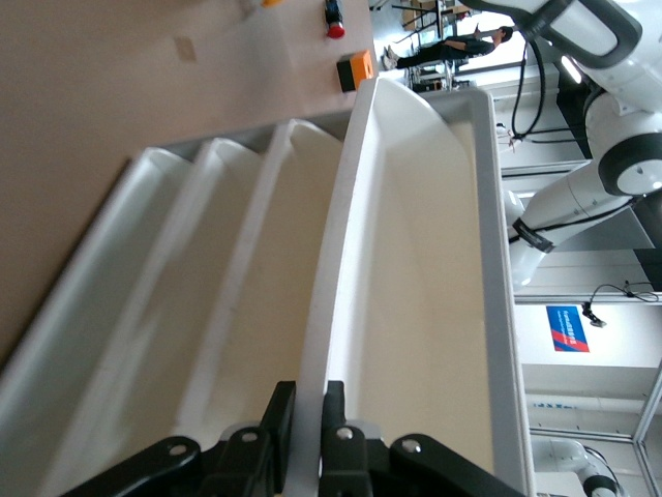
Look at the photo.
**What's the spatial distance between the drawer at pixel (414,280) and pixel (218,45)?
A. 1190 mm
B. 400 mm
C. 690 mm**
B. 400 mm

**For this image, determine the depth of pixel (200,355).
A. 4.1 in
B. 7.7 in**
B. 7.7 in

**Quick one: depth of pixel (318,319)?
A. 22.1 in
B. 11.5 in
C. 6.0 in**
C. 6.0 in

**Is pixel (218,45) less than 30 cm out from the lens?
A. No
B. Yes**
A. No

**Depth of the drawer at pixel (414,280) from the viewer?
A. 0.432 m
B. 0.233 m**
B. 0.233 m

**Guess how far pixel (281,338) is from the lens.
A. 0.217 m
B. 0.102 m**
A. 0.217 m

